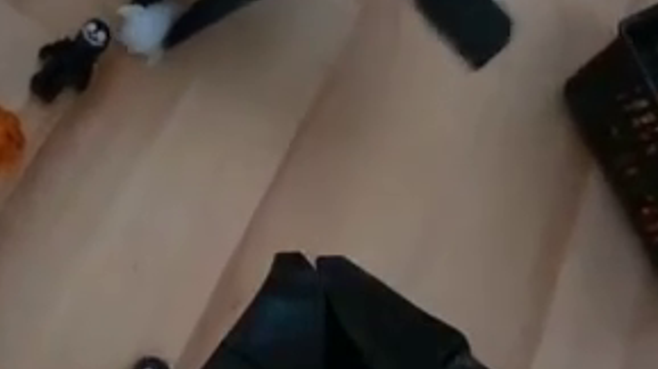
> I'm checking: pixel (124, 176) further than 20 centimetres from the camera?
yes
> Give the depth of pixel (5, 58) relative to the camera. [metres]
around 0.252 metres
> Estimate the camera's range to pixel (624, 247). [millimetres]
around 373 millimetres
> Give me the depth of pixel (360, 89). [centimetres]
around 32.2 centimetres
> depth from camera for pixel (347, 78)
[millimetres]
around 320 millimetres
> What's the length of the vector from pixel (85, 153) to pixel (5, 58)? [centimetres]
around 4.4 centimetres
